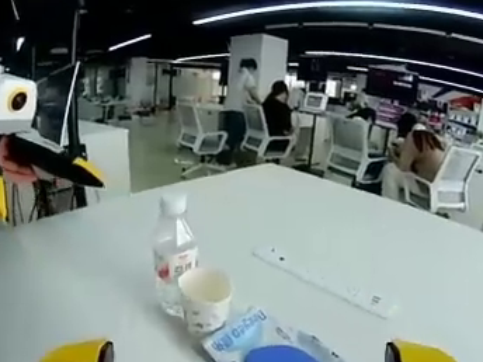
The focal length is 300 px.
Q1. Starting your eye at the bottle seen at (176, 253) in the image and moving it to the power strip, does your gaze move right or left?
[a] right
[b] left
A1. [a]

Q2. Which direction, right or left, should a viewer glance to move from the power strip over to the bottle seen at (176, 253) in this picture?
[a] left
[b] right
A2. [a]

